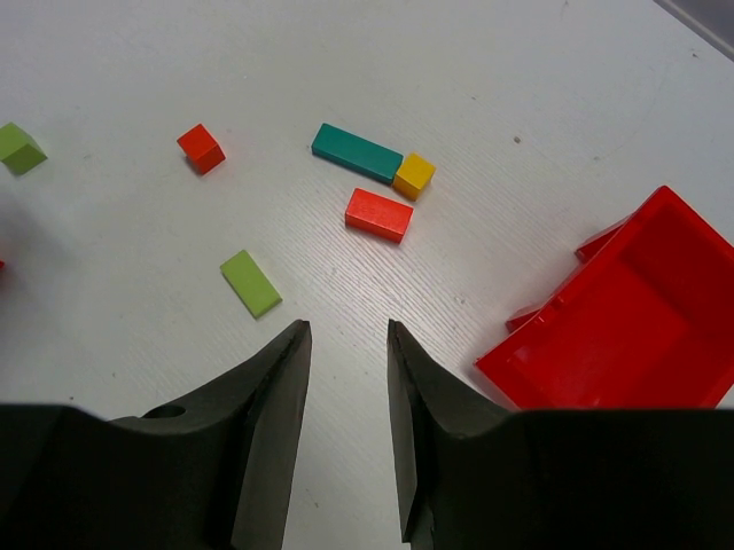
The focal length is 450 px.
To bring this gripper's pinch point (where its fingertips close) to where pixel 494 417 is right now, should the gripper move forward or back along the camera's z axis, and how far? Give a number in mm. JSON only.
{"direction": "back", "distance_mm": 76}

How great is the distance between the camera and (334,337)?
1.172ft

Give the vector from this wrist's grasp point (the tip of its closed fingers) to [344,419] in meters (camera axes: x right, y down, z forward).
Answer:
(-0.011, 0.089, 0.195)

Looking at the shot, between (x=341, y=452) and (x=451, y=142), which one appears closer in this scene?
(x=341, y=452)

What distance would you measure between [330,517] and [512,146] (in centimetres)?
34.1

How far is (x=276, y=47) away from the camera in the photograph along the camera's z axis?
412mm

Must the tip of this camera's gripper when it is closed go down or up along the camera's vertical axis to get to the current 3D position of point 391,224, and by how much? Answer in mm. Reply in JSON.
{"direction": "up", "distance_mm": 62}

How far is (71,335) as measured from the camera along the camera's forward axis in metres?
0.349

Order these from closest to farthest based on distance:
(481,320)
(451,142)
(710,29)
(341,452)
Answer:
1. (341,452)
2. (481,320)
3. (451,142)
4. (710,29)

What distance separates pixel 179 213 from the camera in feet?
1.228

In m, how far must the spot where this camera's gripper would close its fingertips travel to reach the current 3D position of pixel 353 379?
0.210

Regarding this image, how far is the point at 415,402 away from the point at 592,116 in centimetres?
41.9

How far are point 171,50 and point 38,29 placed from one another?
12.2 centimetres

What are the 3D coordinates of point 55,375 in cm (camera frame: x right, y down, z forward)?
(-24.0, 7.2, 34.2)

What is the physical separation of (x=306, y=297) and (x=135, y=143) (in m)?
0.203

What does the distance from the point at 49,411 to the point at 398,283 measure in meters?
0.338

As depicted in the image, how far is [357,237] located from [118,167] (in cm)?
21.3

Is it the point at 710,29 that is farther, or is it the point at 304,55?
the point at 710,29

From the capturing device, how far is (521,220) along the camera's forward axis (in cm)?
38.5

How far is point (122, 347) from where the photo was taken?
0.349 meters

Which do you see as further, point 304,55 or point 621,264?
point 304,55

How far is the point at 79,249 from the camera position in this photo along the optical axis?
0.364 metres

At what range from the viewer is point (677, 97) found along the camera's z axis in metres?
0.416

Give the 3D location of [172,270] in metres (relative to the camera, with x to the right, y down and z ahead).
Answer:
(-0.158, -0.009, 0.364)

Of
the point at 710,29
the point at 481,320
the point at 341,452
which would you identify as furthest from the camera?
the point at 710,29

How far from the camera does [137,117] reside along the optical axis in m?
0.391

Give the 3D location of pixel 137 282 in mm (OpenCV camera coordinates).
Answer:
(-186, 0, 360)
